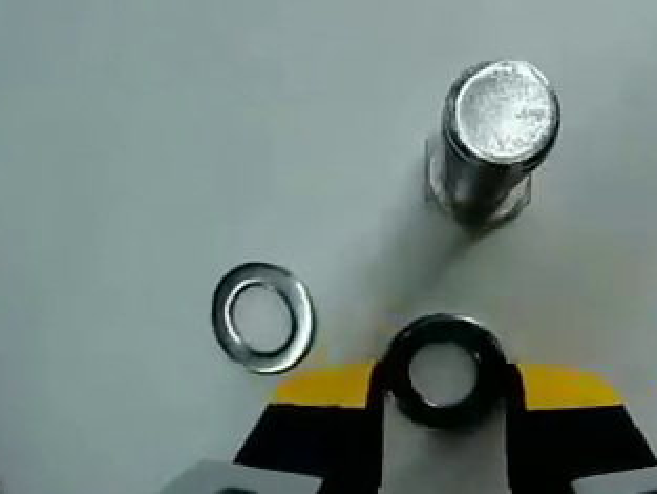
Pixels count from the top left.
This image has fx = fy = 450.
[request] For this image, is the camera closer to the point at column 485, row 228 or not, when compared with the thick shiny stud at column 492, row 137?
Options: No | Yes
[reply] No
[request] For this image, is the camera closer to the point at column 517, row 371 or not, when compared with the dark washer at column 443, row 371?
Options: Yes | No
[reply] Yes
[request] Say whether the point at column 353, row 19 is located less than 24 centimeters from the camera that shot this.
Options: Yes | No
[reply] Yes
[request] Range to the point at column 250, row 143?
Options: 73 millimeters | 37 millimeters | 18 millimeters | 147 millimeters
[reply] 147 millimeters
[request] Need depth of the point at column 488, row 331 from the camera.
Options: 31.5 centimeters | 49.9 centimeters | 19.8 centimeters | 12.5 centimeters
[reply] 12.5 centimeters
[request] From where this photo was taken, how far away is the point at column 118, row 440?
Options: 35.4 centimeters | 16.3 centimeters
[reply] 16.3 centimeters
